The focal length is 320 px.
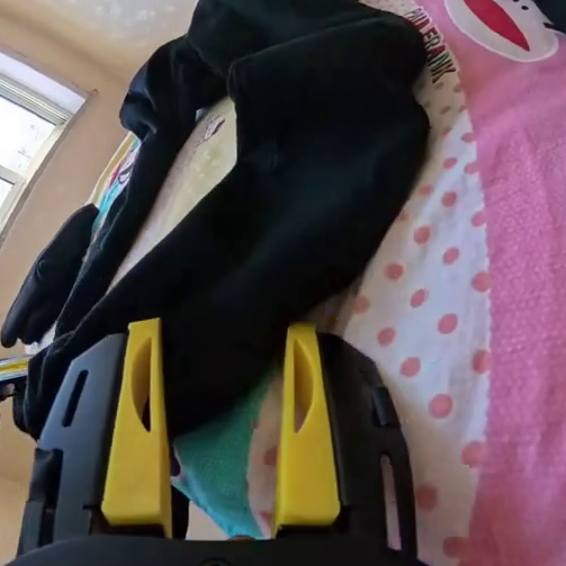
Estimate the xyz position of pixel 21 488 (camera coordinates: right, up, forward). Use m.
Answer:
(-1.295, -1.024, 0.993)

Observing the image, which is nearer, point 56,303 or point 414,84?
point 414,84

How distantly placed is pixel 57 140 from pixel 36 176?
0.837ft

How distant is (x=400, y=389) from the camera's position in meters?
0.12

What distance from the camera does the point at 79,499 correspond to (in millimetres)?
48

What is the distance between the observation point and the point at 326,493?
2.39 inches

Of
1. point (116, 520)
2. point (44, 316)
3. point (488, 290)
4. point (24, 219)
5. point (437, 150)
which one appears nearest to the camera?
point (116, 520)

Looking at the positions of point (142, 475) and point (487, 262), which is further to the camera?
point (487, 262)

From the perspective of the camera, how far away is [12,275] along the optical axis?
1160 millimetres

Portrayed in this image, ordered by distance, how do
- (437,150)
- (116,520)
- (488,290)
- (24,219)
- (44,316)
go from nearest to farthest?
(116,520) < (488,290) < (437,150) < (44,316) < (24,219)

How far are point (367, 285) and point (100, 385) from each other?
0.12m

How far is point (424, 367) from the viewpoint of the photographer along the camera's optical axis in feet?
0.39

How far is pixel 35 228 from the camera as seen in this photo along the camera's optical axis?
1.26m

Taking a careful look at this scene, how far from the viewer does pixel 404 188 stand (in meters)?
0.17

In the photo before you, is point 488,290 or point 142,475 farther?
point 488,290

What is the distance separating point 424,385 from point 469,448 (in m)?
0.03

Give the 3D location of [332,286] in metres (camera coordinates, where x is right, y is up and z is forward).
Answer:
(0.024, -0.001, 0.154)

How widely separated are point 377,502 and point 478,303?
0.299ft

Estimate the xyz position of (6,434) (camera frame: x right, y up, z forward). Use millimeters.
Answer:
(-1347, -720, 1025)

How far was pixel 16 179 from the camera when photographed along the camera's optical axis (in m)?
1.36

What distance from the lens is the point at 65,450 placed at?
0.06 meters

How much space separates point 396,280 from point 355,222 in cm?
3.5
